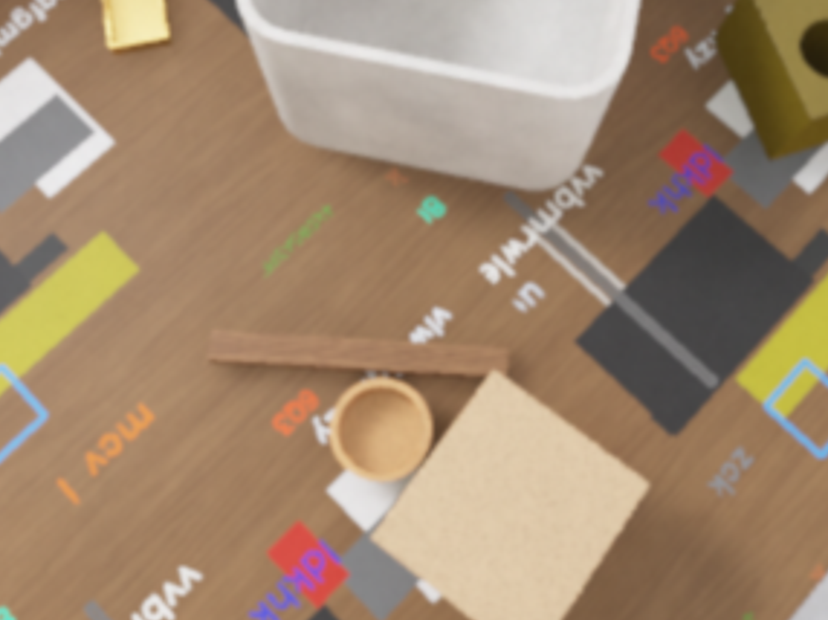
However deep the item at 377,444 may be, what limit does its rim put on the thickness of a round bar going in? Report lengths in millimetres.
48
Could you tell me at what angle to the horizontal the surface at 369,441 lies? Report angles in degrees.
0
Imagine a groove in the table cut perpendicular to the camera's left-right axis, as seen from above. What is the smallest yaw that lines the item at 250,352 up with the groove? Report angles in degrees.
83
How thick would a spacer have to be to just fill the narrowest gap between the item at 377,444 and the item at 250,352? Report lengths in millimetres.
7
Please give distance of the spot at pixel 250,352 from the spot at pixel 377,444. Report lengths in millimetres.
91
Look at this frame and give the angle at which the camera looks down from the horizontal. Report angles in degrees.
78
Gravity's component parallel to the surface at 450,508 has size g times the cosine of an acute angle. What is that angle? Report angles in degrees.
90
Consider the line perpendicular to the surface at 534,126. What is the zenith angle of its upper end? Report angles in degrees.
90
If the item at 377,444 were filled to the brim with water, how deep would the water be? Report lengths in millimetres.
18
